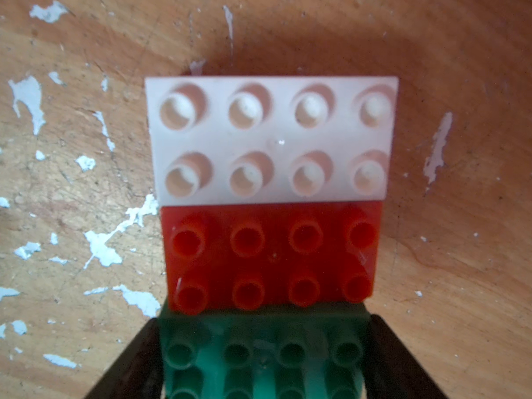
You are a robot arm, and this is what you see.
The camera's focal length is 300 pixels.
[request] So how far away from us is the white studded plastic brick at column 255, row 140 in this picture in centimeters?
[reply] Depth: 7.6 cm.
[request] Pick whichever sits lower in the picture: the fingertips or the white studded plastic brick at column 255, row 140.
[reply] In the picture, the fingertips appear lower than the white studded plastic brick at column 255, row 140.
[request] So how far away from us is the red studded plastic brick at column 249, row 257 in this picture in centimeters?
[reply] Depth: 8.3 cm.
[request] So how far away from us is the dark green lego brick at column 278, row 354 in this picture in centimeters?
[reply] Depth: 8.5 cm.
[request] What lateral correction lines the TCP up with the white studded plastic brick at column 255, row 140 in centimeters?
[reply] Roughly 0.4 cm left.
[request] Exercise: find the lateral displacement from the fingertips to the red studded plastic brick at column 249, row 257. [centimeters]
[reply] Probably 0.5 cm left.
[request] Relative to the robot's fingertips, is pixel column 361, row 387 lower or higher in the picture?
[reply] In the picture, pixel column 361, row 387 appears lower than the robot's fingertips.
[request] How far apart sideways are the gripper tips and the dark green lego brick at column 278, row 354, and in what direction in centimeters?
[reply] Something like 0.3 cm right.
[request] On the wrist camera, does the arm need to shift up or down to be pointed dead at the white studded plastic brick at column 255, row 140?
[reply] Up from the camera's view.
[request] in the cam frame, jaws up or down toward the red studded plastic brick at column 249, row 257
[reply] Up, in the image.
